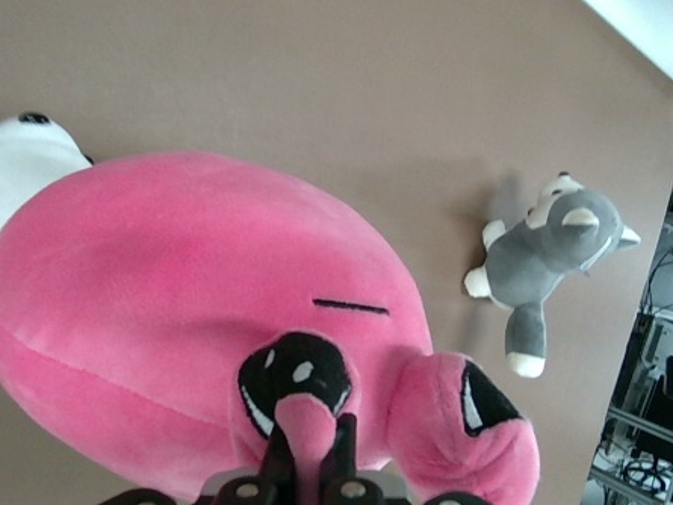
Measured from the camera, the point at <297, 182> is 21.5 cm away.
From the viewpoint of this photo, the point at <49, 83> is 46.1 cm away.
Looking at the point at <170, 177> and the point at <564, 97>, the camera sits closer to the point at <170, 177>.
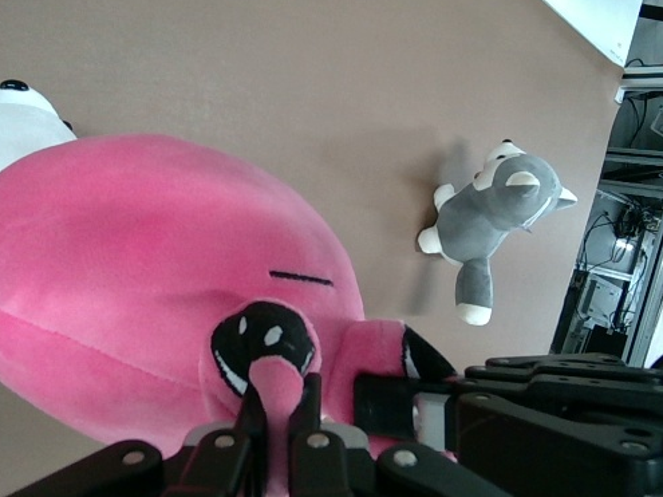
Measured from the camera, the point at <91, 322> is 16.1 cm away.
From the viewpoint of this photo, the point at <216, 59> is 52.8 cm away.
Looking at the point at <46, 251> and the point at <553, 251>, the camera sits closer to the point at <46, 251>.
